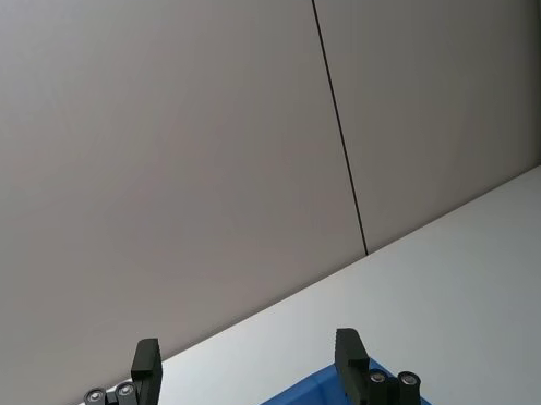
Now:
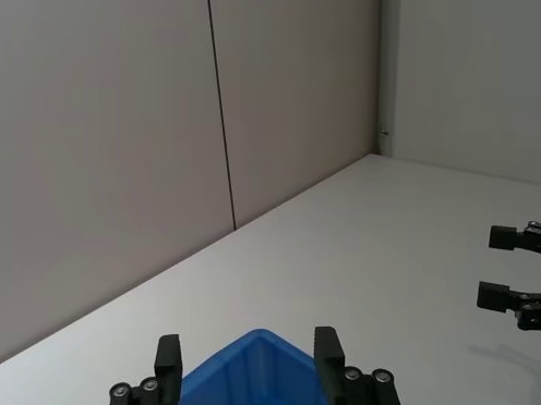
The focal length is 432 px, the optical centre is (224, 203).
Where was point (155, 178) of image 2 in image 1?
[276, 207]
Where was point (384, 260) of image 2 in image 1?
[540, 290]
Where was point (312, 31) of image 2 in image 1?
[442, 42]
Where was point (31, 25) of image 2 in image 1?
[158, 88]
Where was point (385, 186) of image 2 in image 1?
out of view
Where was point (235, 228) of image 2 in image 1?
[366, 253]
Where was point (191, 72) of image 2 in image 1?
[306, 105]
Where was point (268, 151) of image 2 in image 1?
[400, 173]
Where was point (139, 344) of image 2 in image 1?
[258, 363]
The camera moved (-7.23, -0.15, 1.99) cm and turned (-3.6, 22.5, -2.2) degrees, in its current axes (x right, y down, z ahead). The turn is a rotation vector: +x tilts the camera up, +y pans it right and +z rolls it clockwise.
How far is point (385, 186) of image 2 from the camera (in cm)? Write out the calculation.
Same point in image 1: out of view, so can't triangulate
Depth ≈ 79.4 cm
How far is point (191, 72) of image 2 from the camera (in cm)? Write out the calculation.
Same point in image 1: (306, 105)
Lens distortion: small
With the camera's turn undone = (306, 105) rotated by (3.6, -22.5, 2.2) degrees = (138, 75)
Disparity in x = 138 − 191 = -53 px
Pixels from centre = 138 − 224 = -86 px
Depth = (focal length × move right − pixels from centre × move ahead) / disparity = (432 × (-7.23) − (-86) × 1.99) / (-53) = (-3123.36 − (-171.14)) / (-53) = -2952.22 / (-53) = 55.7 cm
